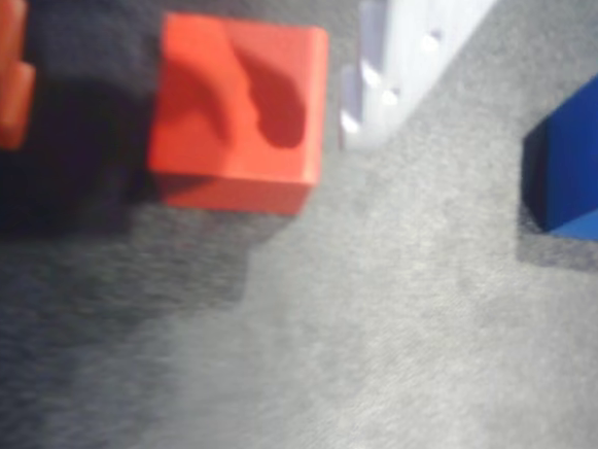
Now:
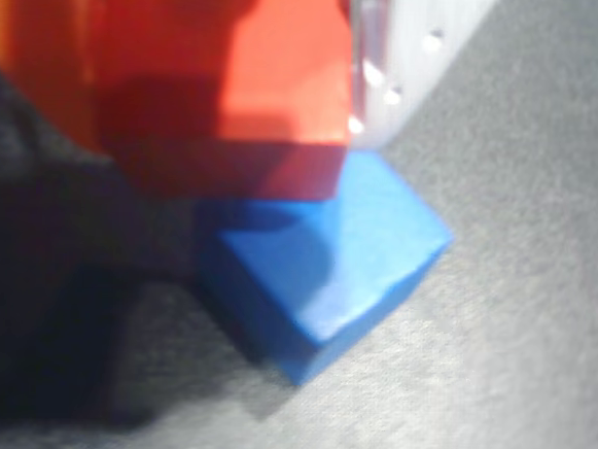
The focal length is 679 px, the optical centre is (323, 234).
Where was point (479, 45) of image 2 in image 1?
out of view
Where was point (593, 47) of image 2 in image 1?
out of view
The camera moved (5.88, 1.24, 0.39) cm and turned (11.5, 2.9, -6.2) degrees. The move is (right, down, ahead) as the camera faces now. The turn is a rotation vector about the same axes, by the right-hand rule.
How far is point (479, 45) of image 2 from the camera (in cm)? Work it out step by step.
Match in image 1: out of view, so can't triangulate
Estimated depth ≈ 12.0 cm
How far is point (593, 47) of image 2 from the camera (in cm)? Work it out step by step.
Match in image 1: out of view, so can't triangulate
Estimated depth ≈ 12.7 cm
